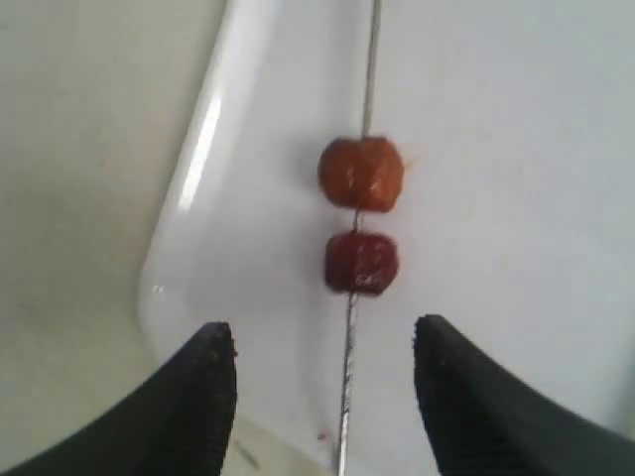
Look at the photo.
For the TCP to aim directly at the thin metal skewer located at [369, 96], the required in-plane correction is 2 cm to the right and 5 cm up.
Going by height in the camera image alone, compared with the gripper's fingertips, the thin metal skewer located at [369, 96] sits higher.
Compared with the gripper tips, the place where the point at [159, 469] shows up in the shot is lower.
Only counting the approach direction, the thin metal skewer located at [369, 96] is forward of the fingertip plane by 8 cm.
